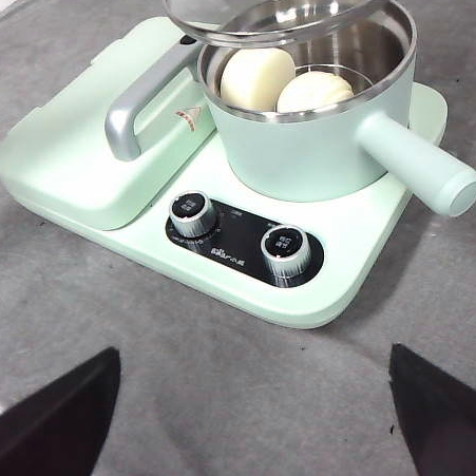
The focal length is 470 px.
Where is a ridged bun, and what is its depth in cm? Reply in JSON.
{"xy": [315, 91], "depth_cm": 34.6}
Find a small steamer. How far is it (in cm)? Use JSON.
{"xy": [309, 144], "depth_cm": 32.1}
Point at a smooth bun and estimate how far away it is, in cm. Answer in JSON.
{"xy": [256, 79], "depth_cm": 36.5}
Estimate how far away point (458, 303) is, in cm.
35.4
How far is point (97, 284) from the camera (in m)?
0.433
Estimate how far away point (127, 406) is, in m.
0.356
